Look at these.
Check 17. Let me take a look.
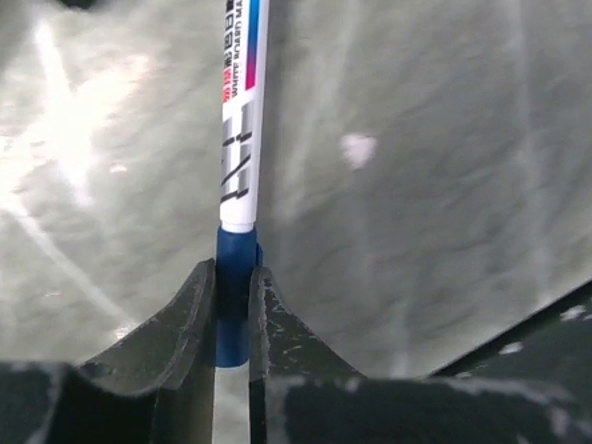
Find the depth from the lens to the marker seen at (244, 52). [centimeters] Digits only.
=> 12.2
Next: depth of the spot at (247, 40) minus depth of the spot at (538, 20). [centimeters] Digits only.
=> -2.0
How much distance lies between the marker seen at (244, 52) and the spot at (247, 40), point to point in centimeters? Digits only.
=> 0.3
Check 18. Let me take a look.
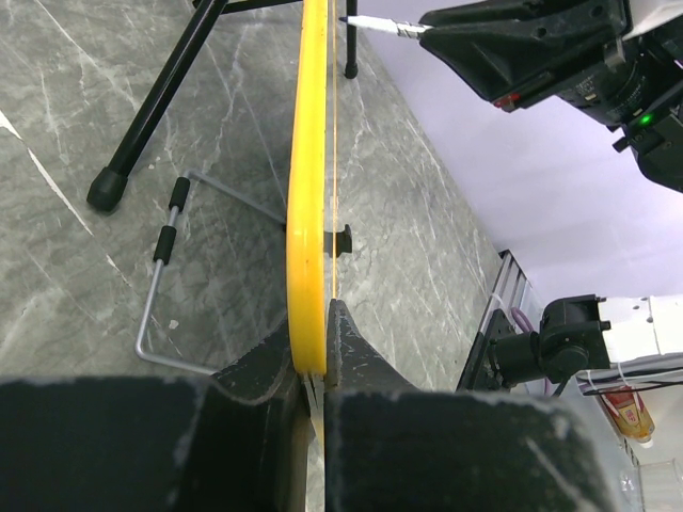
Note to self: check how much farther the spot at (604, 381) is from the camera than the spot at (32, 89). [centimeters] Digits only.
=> 47.4
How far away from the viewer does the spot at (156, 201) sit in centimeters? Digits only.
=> 30.3
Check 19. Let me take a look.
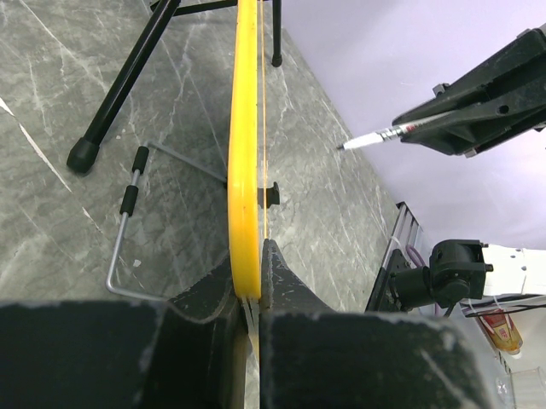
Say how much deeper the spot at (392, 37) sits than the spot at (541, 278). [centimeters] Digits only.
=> 22.0
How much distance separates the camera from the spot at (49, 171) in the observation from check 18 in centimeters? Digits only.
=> 25.7
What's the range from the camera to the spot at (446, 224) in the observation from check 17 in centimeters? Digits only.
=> 15.5
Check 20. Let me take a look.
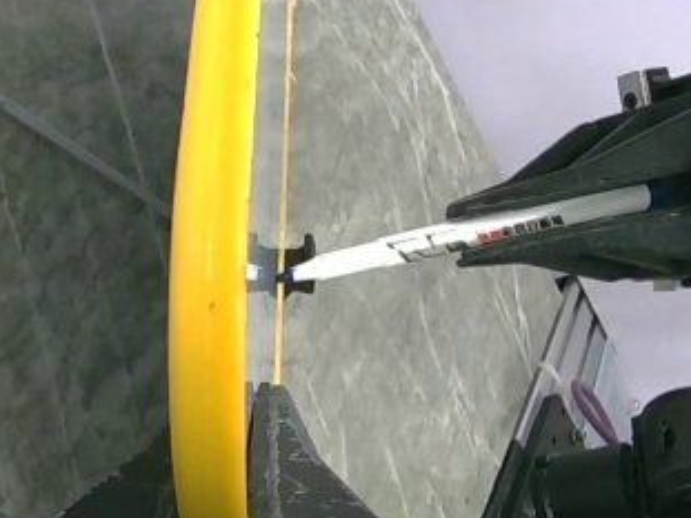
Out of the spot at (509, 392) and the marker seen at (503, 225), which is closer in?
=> marker seen at (503, 225)
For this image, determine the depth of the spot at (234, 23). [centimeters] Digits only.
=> 9.0
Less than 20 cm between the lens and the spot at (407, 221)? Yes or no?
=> No.
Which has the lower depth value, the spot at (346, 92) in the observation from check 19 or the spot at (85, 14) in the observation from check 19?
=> spot at (85, 14) in the observation from check 19
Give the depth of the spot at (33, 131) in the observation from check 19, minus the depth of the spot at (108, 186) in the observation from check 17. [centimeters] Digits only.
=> 10.9
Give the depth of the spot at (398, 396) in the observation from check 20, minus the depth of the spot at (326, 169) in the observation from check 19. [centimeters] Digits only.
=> -9.6
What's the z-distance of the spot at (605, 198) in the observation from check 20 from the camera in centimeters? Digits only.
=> 28.6
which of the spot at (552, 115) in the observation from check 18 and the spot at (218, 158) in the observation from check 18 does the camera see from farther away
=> spot at (552, 115) in the observation from check 18
